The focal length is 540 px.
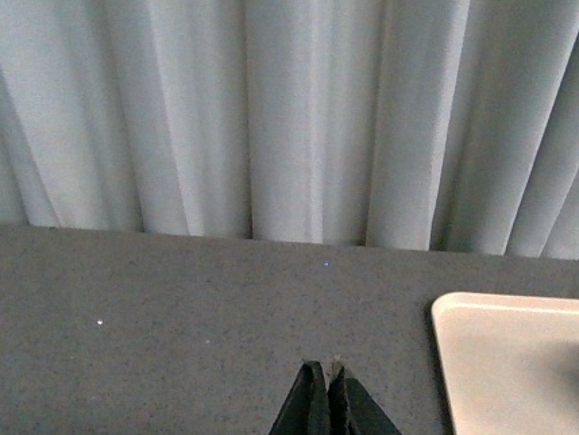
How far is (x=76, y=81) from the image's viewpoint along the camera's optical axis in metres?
0.57

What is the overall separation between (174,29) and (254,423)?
361mm

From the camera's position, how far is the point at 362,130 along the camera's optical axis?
1.874 ft

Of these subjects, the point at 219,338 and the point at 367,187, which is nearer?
the point at 219,338

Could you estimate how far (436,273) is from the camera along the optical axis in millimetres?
577

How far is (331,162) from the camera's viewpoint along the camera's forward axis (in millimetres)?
591

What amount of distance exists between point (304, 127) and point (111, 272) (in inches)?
9.96

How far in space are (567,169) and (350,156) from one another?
212 millimetres

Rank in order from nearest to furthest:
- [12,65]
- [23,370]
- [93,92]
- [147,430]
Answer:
[147,430]
[23,370]
[12,65]
[93,92]

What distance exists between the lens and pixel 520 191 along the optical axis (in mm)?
556

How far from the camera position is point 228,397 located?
1.329ft

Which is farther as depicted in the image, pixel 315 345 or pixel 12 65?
pixel 12 65

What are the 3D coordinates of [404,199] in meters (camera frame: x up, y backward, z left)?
(0.018, -0.577, -0.121)

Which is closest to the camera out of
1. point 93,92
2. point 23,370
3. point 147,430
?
point 147,430

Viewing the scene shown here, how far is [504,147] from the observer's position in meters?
0.54

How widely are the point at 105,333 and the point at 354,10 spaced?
1.217 feet

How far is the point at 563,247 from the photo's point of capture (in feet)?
1.94

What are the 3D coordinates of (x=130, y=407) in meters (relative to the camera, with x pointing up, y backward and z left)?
(-0.144, -0.394, 0.121)

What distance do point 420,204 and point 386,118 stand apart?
10.1cm

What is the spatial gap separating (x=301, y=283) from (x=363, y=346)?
0.374 feet

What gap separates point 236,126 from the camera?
583 millimetres

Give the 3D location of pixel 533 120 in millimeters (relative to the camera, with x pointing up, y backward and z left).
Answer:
(88, -510, -225)
